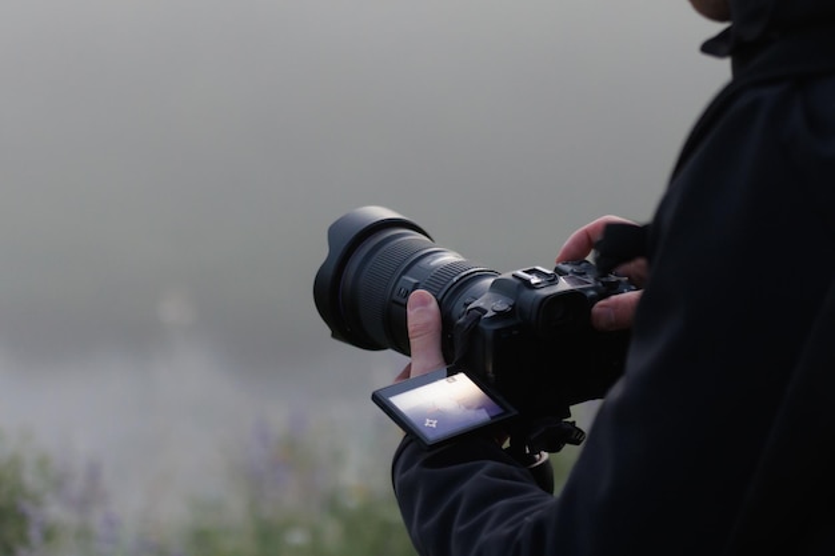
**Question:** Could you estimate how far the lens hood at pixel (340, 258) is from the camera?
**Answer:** That's 128.9 centimeters.

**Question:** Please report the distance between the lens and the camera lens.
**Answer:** Maybe 123.4 centimeters.

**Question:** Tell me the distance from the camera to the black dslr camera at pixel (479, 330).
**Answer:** Roughly 106.6 centimeters from the viewpoint.

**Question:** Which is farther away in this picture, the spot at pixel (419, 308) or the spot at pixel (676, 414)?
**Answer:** That would be the spot at pixel (419, 308).

